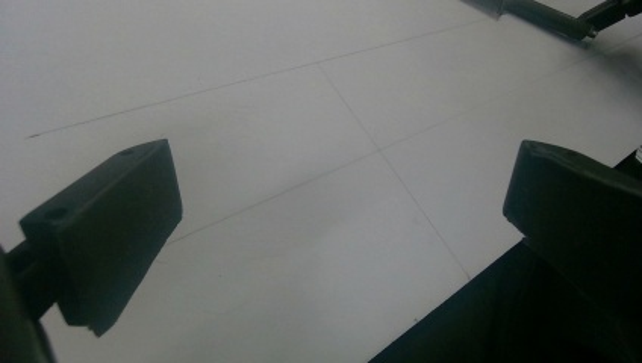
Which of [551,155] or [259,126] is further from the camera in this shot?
[259,126]

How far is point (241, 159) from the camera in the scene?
0.212 metres

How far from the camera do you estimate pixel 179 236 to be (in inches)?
7.11

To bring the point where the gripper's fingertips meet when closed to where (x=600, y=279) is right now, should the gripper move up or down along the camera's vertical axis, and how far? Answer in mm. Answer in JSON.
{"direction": "down", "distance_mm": 23}

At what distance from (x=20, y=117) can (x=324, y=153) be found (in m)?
0.182

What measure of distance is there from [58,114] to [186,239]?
111mm

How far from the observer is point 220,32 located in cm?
26.0

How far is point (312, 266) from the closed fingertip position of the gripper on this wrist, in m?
0.101

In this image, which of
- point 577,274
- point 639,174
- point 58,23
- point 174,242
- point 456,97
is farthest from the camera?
point 639,174

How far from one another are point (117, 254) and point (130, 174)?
0.016m

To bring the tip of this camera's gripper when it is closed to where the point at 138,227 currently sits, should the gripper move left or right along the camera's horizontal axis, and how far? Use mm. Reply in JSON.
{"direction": "left", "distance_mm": 44}

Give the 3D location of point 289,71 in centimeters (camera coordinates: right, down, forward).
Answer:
(-2.5, -8.7, 25.9)

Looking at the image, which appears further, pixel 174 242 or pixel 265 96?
pixel 265 96

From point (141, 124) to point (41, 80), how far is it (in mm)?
66

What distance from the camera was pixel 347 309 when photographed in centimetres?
18.6

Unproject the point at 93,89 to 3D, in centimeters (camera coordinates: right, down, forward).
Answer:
(-14.5, -5.9, 20.8)

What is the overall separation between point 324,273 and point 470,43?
0.291 metres

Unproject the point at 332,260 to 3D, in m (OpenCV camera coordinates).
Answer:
(0.007, 0.047, 0.197)

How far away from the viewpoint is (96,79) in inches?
8.34

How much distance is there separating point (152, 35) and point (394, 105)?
7.60 inches

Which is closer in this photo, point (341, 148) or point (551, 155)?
point (551, 155)

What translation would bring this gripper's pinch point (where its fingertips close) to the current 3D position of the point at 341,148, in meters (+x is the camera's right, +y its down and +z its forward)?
(0.010, -0.019, 0.129)

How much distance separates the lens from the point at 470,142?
0.894 feet

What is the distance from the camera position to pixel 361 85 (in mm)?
272

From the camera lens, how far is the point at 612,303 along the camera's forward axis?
6.1cm

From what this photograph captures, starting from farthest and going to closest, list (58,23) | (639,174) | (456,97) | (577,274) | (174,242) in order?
1. (639,174)
2. (456,97)
3. (58,23)
4. (174,242)
5. (577,274)

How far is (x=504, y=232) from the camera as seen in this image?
240 millimetres
